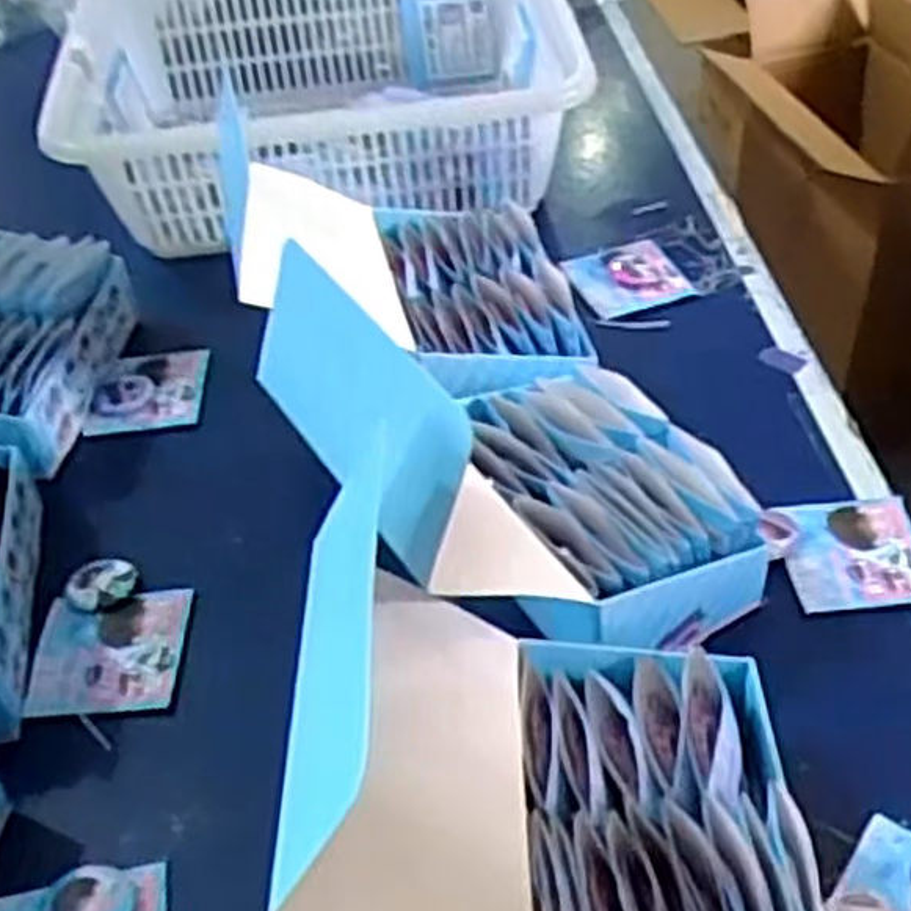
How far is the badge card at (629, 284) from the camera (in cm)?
74.6
